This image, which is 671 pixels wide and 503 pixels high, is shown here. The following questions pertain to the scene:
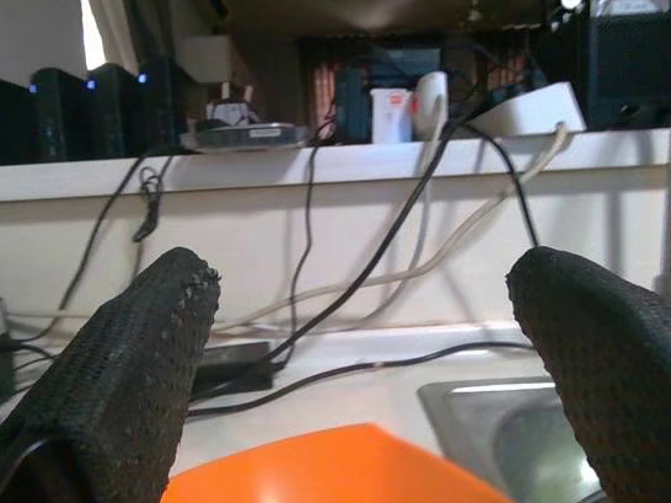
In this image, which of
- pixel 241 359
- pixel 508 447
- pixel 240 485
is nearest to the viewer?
pixel 240 485

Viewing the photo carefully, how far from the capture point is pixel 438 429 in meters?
0.420

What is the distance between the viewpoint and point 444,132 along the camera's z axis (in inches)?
20.36

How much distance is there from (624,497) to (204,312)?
0.073 m

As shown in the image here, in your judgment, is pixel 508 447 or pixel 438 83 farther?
pixel 438 83

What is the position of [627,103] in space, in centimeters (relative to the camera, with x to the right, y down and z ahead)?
(35.4, -17.9, 60.1)

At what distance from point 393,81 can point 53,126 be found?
15.53 inches

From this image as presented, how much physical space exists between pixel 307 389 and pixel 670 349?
46.7cm

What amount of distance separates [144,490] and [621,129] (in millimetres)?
677

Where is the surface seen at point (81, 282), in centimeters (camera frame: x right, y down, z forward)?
(-28.3, 3.4, 55.2)

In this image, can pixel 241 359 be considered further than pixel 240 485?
Yes

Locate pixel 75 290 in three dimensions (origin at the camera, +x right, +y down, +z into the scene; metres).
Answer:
(-0.290, 0.044, 0.552)

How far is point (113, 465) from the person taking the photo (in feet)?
0.200

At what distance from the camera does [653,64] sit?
23.60 inches

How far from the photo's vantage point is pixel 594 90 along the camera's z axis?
23.64 inches

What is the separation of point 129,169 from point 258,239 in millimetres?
153

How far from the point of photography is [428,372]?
1.732ft

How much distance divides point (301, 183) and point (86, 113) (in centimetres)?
27.7

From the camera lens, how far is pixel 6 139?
581 millimetres

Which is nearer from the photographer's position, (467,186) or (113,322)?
(113,322)

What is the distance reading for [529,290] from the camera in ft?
0.314

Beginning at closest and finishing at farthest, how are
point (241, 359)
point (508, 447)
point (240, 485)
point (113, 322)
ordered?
point (113, 322), point (240, 485), point (508, 447), point (241, 359)

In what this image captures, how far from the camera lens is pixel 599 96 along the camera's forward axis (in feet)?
1.971
